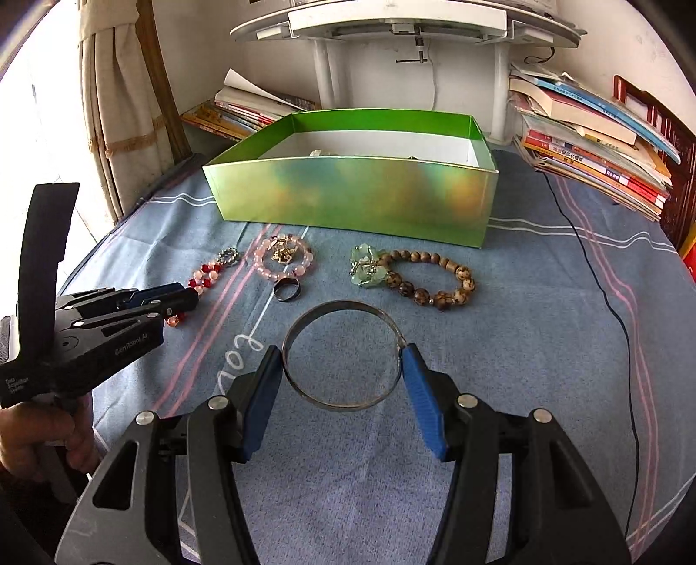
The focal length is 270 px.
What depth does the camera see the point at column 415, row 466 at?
Roughly 10.8 cm
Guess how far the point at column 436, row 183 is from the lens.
Roughly 17.7 cm
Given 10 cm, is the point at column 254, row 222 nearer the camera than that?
No
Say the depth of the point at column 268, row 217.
Roughly 26.1 cm
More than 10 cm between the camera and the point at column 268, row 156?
Yes
